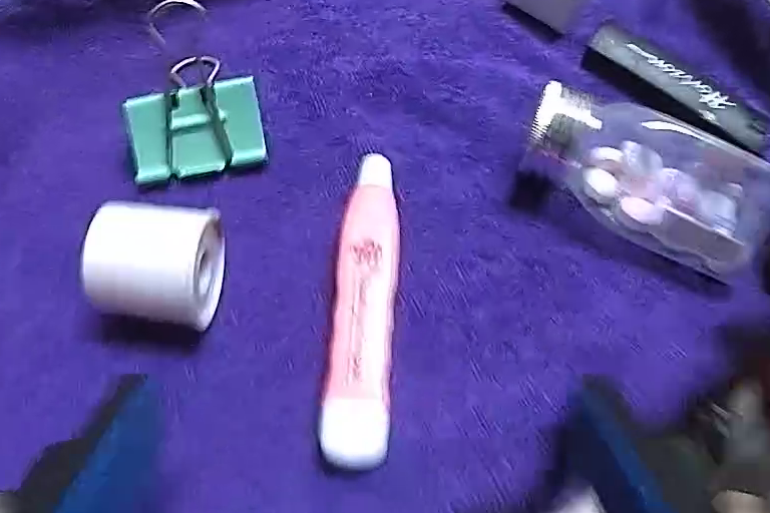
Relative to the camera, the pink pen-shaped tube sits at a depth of 154 mm.
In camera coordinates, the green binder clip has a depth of 182 mm.
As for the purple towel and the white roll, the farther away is the purple towel.
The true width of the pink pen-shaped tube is 16 mm.
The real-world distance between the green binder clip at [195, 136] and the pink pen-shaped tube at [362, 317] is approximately 77 mm.
